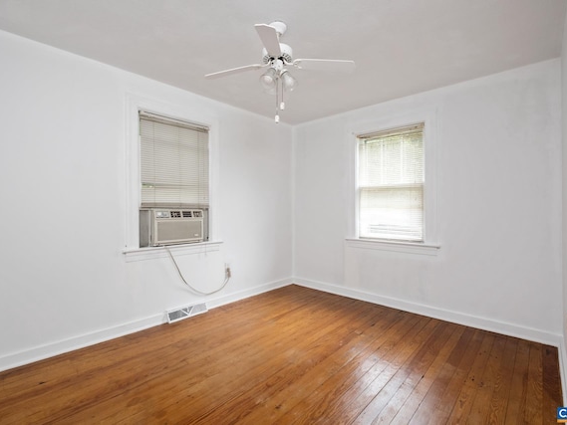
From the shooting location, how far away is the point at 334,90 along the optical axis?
10.8 ft

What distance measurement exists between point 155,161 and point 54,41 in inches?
49.2

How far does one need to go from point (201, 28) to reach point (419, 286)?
341 centimetres

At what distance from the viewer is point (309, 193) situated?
15.0 ft

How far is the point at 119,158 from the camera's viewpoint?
281 centimetres

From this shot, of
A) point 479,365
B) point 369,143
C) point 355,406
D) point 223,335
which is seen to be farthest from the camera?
point 369,143

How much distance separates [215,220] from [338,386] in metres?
2.30

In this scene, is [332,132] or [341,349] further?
[332,132]

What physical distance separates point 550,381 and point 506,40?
259cm

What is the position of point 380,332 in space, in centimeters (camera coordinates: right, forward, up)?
(96, 294, -120)

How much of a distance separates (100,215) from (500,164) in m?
3.90

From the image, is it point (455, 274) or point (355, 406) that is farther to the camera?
point (455, 274)

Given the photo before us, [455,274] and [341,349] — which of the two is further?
[455,274]

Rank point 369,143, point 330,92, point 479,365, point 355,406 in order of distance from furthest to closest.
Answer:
point 369,143
point 330,92
point 479,365
point 355,406

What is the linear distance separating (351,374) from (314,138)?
10.7 feet

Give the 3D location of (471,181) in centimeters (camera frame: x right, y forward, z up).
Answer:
(196, 311, 32)

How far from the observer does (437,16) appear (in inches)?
80.7

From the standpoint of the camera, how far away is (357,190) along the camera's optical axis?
4.06 meters

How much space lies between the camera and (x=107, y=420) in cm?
170

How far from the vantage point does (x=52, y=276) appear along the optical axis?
240 centimetres

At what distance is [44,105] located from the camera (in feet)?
7.77

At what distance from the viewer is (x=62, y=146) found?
2.46m

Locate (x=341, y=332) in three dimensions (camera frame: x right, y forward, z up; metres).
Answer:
(0.57, 2.93, -1.20)
